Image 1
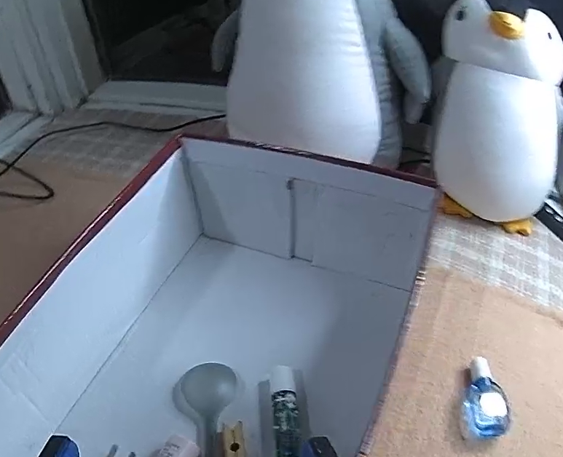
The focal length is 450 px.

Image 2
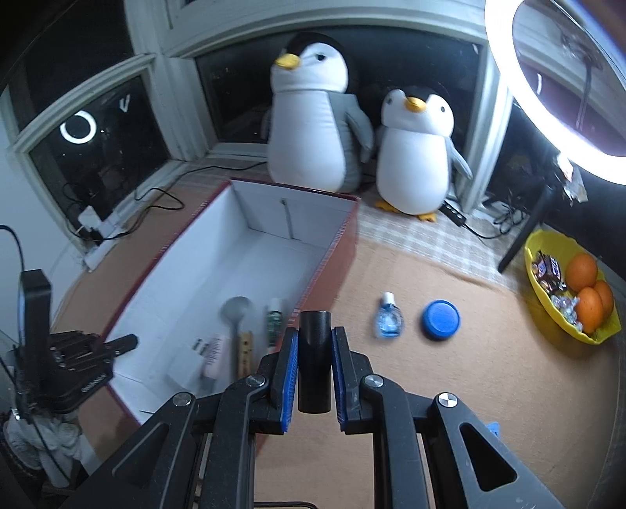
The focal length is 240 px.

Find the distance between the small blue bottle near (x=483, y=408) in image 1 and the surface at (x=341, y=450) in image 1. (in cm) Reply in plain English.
Looks like 9.8 centimetres.

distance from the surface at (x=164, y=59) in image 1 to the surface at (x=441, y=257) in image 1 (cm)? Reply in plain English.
It's about 46.8 centimetres.

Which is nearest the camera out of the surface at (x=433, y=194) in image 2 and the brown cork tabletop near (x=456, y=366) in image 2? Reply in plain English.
The brown cork tabletop near (x=456, y=366) in image 2 is nearer.

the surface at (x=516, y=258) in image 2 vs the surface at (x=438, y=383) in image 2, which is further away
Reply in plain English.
Farther: the surface at (x=516, y=258) in image 2

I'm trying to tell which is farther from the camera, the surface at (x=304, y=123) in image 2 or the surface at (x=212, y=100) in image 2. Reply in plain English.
the surface at (x=212, y=100) in image 2

